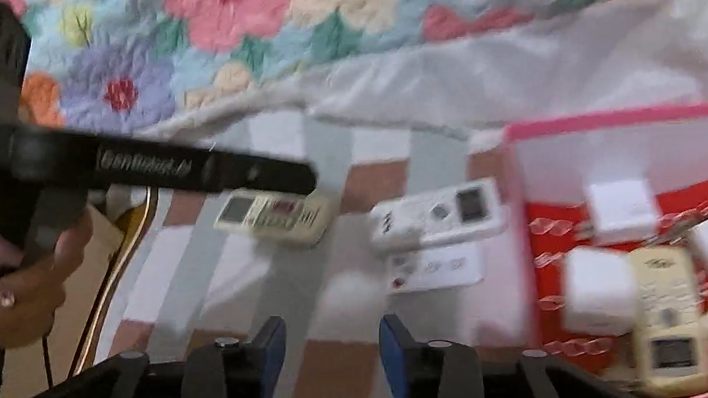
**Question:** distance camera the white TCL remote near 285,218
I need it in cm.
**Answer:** Around 45.7 cm.

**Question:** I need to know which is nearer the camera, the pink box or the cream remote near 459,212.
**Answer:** The pink box.

